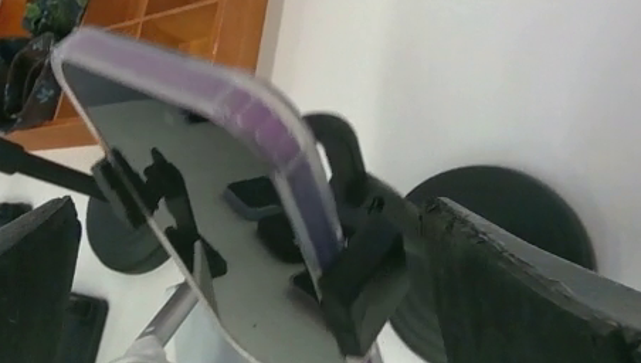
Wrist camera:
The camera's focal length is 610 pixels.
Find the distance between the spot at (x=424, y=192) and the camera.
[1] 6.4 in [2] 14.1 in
[2]
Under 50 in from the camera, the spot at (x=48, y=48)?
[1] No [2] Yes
[2]
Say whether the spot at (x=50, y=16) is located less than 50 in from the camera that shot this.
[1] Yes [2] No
[1]
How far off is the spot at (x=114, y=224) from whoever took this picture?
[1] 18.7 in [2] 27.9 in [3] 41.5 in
[1]
